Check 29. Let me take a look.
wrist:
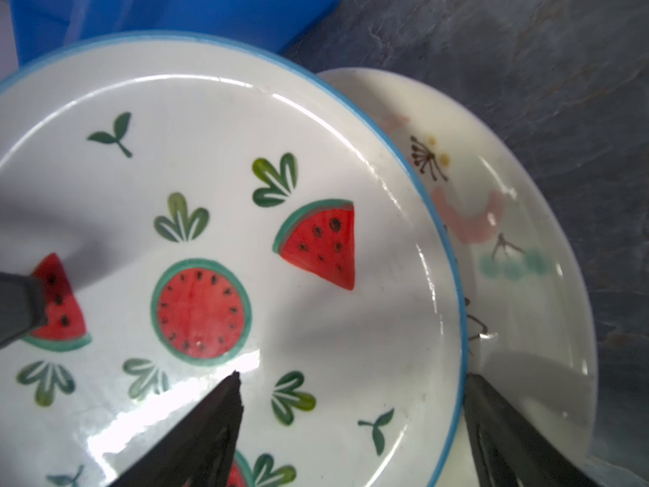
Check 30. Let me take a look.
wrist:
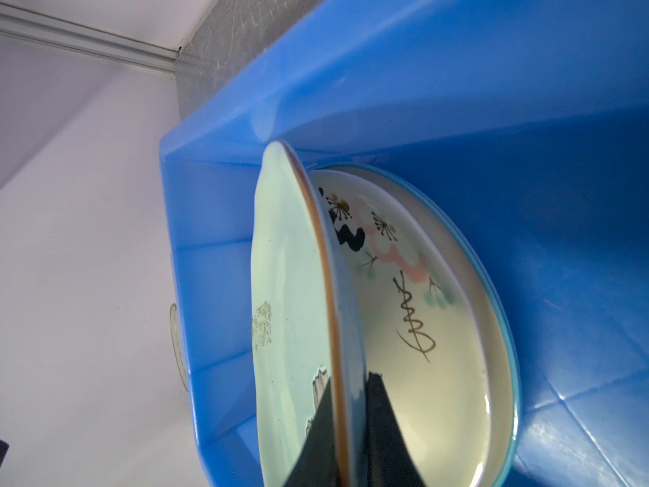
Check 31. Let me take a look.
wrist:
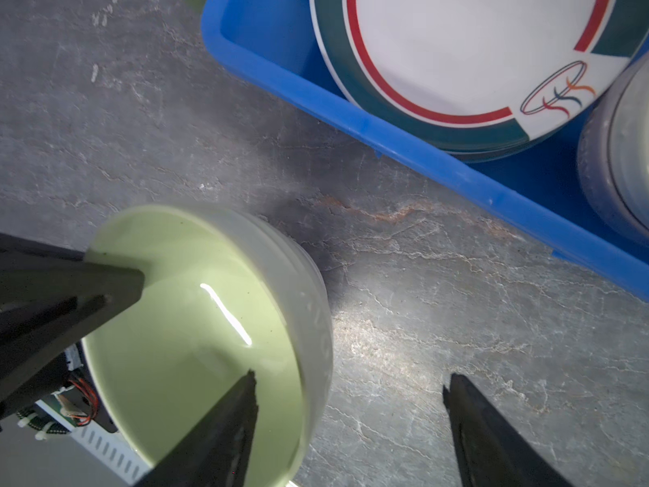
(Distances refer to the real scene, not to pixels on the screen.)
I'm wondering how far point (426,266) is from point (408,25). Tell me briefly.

It comes to 16.7 centimetres.

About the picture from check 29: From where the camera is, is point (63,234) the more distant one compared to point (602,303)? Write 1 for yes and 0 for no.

1

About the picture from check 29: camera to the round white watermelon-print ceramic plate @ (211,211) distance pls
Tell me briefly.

Maybe 11.4 centimetres.

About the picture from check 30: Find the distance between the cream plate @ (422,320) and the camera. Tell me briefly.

11.6 centimetres from the camera.

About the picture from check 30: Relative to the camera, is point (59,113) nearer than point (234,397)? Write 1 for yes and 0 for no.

0

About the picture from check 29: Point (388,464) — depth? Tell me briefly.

It's about 10.3 centimetres away.

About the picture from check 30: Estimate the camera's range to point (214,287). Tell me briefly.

Depth: 23.9 centimetres.

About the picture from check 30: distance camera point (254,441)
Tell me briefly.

Looks like 24.5 centimetres.

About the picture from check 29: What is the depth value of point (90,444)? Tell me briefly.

Roughly 12.1 centimetres.

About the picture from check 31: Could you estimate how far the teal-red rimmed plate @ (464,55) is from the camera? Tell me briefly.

About 16.7 centimetres from the camera.

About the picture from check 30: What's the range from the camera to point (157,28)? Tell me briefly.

I'd say 46.2 centimetres.

